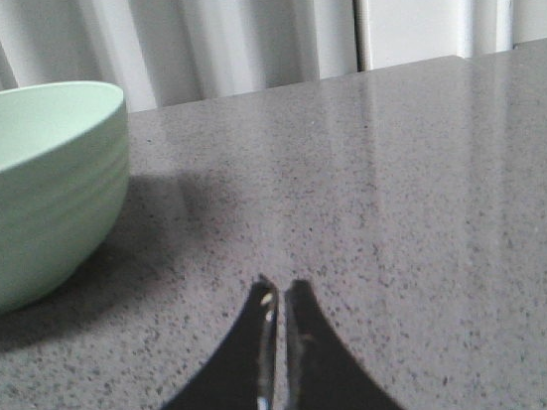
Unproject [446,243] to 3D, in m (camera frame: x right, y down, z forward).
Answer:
(0.098, 0.022, 0.277)

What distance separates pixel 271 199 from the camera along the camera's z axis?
359 mm

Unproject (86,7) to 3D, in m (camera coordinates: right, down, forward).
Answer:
(-0.226, -0.240, 0.586)

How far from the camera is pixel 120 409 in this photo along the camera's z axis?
0.702ft

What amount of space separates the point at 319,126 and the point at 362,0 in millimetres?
213

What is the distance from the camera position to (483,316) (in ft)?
0.740

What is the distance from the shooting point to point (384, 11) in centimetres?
58.6

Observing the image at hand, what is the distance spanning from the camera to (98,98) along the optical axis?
33.7 cm

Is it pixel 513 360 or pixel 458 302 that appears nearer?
pixel 513 360

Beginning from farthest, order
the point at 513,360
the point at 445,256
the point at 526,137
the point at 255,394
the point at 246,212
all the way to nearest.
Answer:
the point at 526,137, the point at 246,212, the point at 445,256, the point at 513,360, the point at 255,394

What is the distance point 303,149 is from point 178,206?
0.127m

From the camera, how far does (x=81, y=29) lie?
0.603 meters

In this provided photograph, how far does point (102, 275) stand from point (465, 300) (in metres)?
0.209

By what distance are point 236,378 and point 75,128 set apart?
33.0 cm

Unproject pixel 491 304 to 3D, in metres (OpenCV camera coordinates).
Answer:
(0.102, 0.046, 0.231)

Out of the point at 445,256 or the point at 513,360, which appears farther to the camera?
the point at 445,256

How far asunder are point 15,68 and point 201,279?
465 mm

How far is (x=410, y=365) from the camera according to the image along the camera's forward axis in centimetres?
20.8

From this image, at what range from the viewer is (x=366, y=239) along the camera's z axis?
293 millimetres

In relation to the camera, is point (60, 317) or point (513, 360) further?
point (60, 317)

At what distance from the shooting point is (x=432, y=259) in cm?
26.7

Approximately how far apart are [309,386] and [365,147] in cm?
35.4

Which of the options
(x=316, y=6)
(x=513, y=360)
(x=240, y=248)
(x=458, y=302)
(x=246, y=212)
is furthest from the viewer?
(x=316, y=6)
